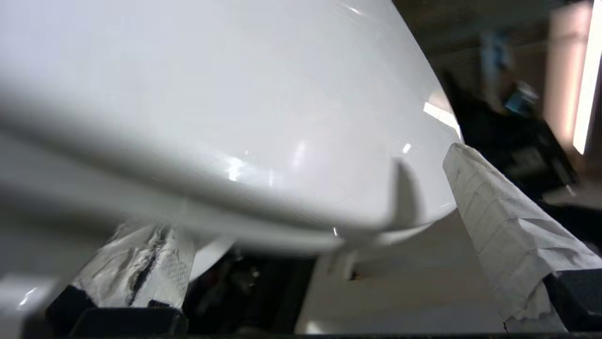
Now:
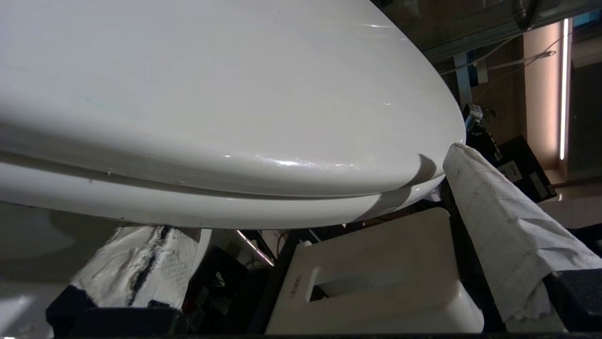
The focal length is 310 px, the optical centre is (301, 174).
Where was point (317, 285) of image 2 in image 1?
[357, 263]
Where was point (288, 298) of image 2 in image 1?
[324, 275]
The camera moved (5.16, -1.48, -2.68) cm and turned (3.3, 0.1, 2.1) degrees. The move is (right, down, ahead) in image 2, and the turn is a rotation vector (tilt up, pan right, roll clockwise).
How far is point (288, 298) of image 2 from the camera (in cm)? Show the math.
Same point in image 1: (324, 275)
Lens distortion: small
With the camera's turn undone = (324, 275) rotated by (-3.3, -0.1, -2.1) degrees = (328, 294)
Shift in x = 328 - 288 = 40 px
Pixels from centre = 328 - 301 = 27 px
Depth = (focal length * move right - pixels from centre * move ahead) / shift = (310 * 5.16 - 27 * (-2.68)) / 40 = (1599.6 - (-72.36)) / 40 = 1671.96 / 40 = 41.8 cm
